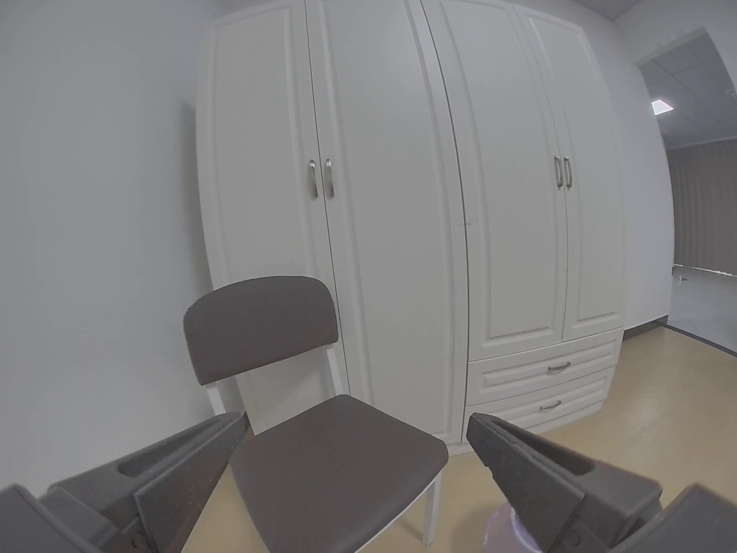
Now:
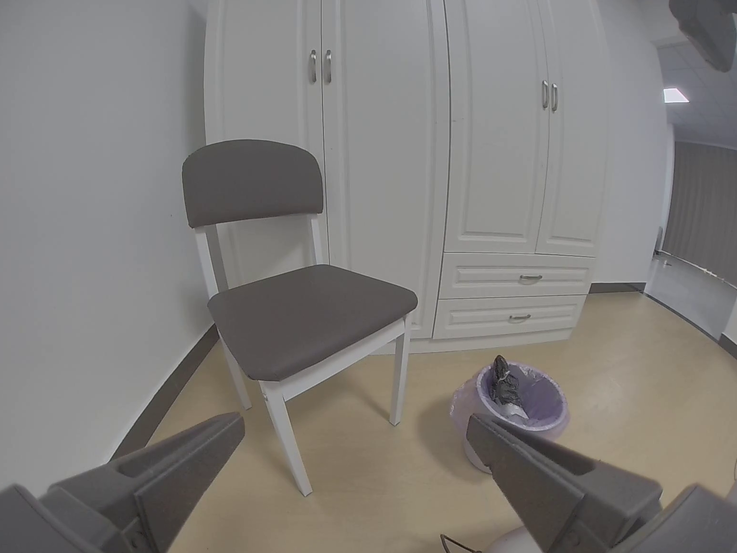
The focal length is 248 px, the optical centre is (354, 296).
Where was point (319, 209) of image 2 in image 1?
[334, 339]
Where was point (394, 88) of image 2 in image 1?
[403, 196]
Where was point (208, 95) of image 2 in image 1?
[205, 214]
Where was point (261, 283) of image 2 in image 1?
[280, 431]
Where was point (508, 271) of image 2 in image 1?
[536, 366]
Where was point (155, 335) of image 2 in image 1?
hidden
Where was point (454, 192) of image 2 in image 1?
[475, 300]
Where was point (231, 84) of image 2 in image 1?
[228, 202]
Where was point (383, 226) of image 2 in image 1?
[403, 345]
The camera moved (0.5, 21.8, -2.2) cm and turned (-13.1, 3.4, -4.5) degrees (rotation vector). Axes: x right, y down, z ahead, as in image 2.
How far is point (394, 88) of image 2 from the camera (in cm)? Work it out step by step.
In image 1: (403, 196)
Lens distortion: too large to triangulate
Depth by eye ≈ 61.3 cm
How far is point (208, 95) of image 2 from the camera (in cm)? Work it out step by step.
In image 1: (205, 214)
Lens distortion: too large to triangulate
Depth by eye ≈ 59.7 cm
